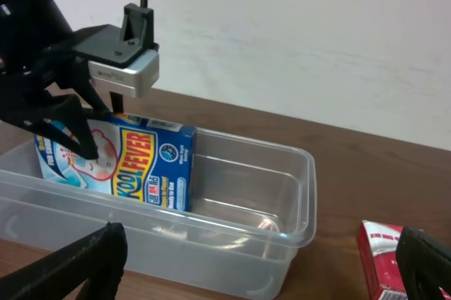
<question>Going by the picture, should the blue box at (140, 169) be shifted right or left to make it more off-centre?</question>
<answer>Left.</answer>
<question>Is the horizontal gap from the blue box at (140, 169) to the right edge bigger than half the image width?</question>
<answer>Yes.</answer>
